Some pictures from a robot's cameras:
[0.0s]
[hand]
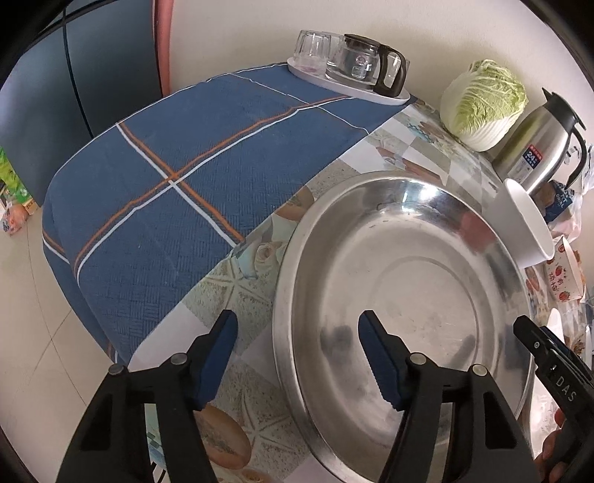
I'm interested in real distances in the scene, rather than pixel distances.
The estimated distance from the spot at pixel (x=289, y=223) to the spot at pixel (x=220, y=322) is 8.6 cm.
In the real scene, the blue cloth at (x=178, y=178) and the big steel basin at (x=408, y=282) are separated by 20.1 cm, point to point.
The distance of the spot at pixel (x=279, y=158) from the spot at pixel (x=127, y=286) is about 16.2 cm.
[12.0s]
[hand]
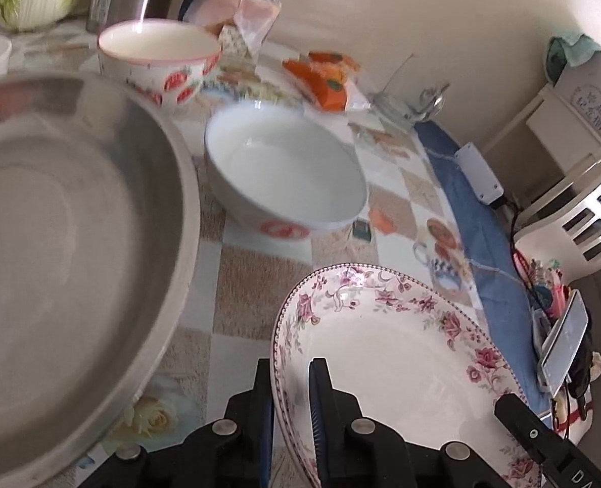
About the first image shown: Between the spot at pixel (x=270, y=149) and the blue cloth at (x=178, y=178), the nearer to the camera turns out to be the blue cloth at (x=178, y=178).
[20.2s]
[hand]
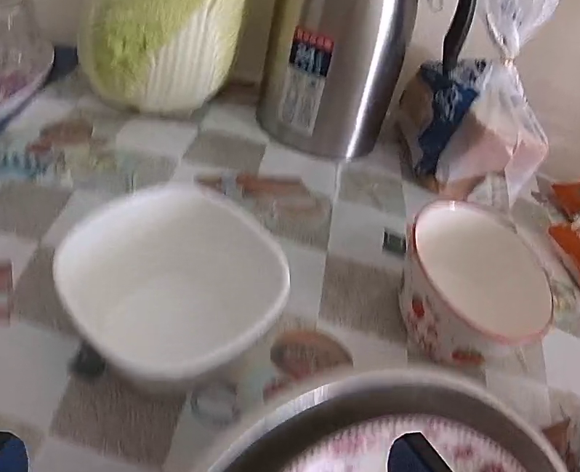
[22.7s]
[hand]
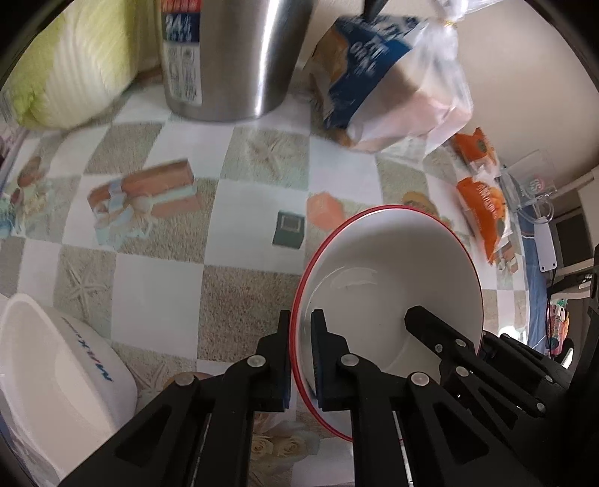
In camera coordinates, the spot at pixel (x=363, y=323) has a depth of 14.6 cm.
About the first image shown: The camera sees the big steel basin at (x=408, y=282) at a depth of 15.2 cm.
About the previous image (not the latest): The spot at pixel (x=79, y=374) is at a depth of 22.1 cm.
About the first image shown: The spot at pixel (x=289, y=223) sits 16.0 cm from the camera.
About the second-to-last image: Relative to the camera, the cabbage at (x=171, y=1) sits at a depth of 30.9 cm.
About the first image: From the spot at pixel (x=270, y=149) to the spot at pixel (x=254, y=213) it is 7.9 cm.
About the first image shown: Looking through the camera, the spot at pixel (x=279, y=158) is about 19.3 cm away.
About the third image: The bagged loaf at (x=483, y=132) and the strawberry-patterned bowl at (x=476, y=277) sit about 12.3 cm from each other.
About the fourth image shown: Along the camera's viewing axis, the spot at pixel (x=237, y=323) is 13.6 cm out.
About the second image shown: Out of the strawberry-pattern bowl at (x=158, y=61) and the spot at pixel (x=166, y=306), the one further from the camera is the strawberry-pattern bowl at (x=158, y=61).
